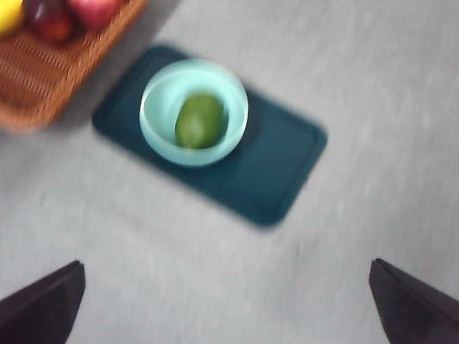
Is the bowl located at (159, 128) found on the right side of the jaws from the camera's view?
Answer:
nope
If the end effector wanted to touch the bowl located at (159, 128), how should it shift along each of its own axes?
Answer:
3.1 inches left, 1.4 inches down and 13.1 inches forward
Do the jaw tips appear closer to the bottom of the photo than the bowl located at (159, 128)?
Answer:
yep
